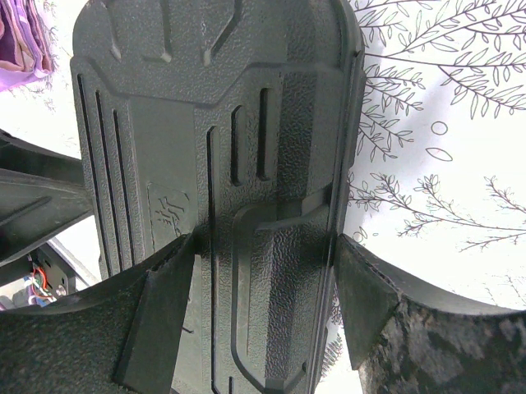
Prompt: Hey, is the hand aimed at the black case at 218,107 to within about 1 in? Return JSON.
Response: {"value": false}

Prompt: Along the gripper's axis, how far is the black case at 218,107 ahead of the jaws, in inches? Return JSON.
Response: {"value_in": 0.6}

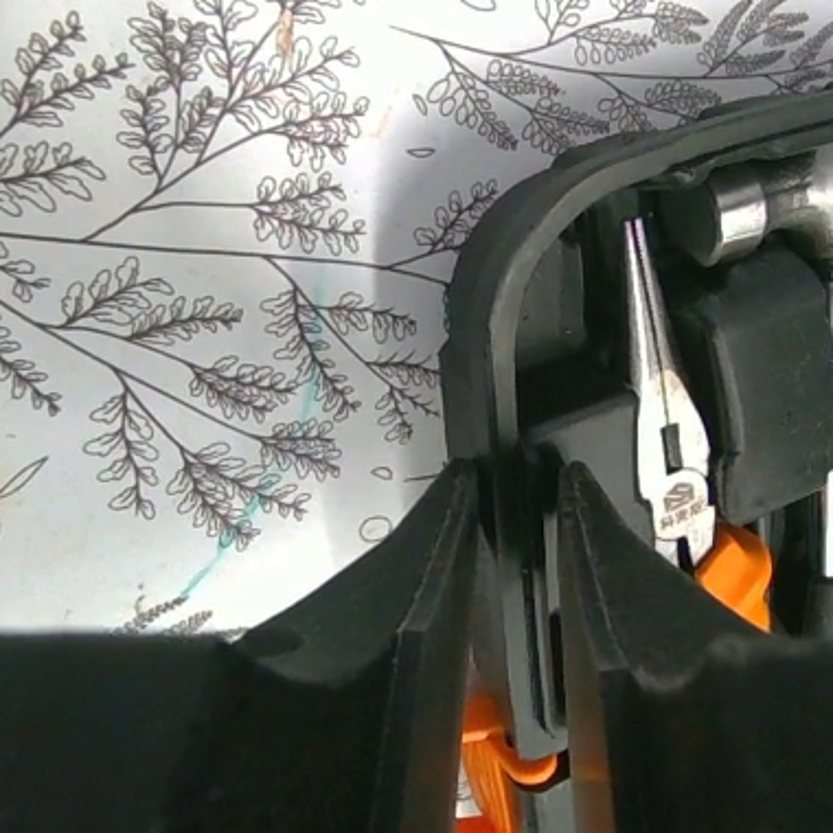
Prompt: Hey, is the hand aimed at the hammer to within about 2 in? Return JSON.
Response: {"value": false}

Prompt: Along the gripper's axis, how far is the hammer ahead of the jaws, in inches? Return JSON.
Response: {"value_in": 1.8}

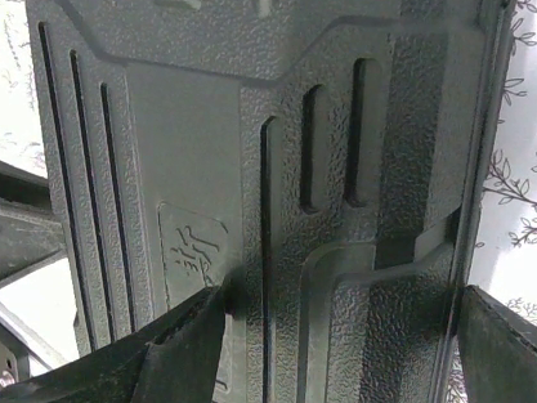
Prompt: Hey, is the hand aimed at the black case at 268,93 to within about 1 in? Return JSON.
Response: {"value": false}

Prompt: Along the gripper's axis, how far is the black case at 268,93 ahead of the jaws, in inches? Return JSON.
Response: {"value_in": 0.6}

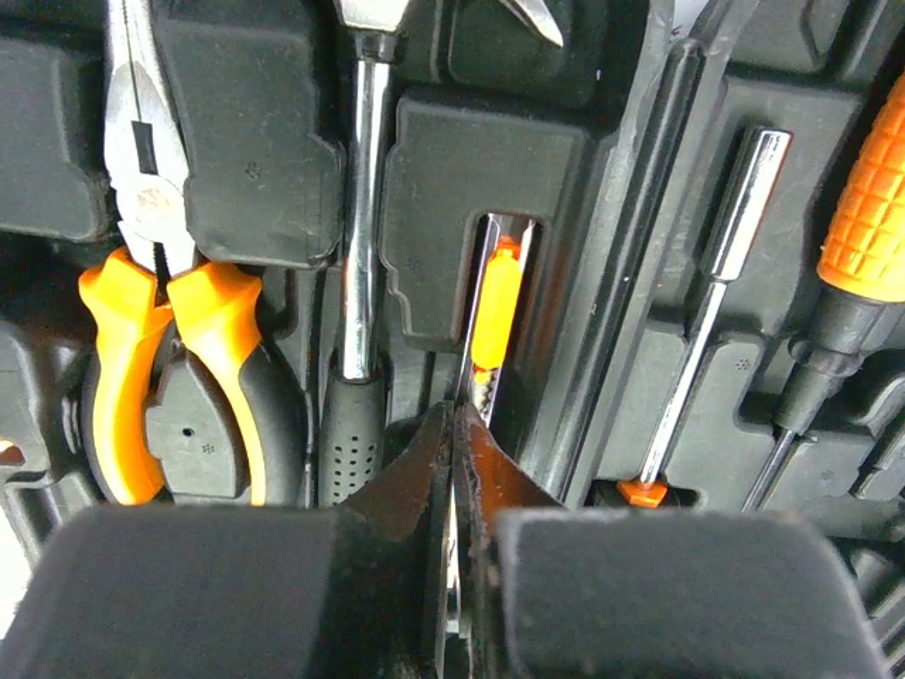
Prompt: Along the gripper's axis, how far is the thick screwdriver at 863,260 ahead of the jaws, in inches? Return JSON.
Response: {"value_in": 0.5}

